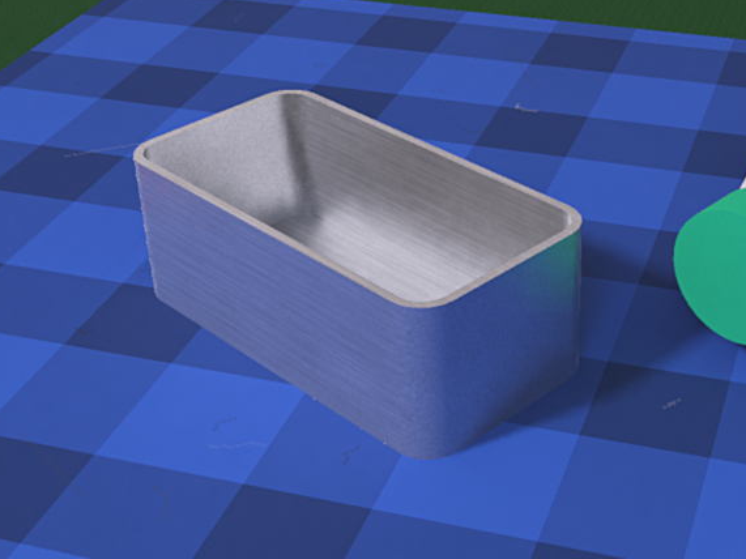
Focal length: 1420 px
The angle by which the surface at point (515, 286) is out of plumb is 0°.
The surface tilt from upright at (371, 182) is 0°.
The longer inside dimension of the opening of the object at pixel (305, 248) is 3.6 inches.
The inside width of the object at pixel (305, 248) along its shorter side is 1.8 inches.
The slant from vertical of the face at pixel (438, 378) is 0°.
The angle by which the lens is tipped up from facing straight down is 58°.
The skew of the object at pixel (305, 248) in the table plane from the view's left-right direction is 48°.
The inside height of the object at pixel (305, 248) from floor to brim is 1.3 inches.
